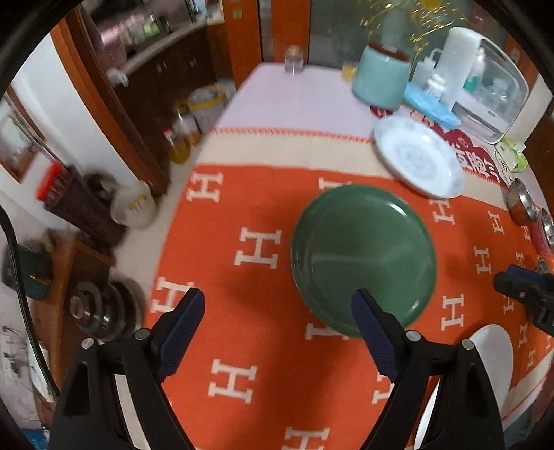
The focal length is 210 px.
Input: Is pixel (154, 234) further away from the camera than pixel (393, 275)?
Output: yes
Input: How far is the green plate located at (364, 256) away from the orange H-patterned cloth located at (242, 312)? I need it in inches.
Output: 5.7 inches
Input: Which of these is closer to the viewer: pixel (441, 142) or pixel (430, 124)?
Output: pixel (441, 142)
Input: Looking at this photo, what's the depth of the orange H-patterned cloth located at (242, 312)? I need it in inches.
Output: 8.1 inches
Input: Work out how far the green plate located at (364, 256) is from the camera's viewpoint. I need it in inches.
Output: 8.7 inches
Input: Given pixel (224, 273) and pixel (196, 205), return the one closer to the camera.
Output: pixel (224, 273)
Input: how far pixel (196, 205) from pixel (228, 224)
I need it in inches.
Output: 2.1 inches
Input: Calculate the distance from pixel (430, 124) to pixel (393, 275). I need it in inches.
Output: 15.7 inches
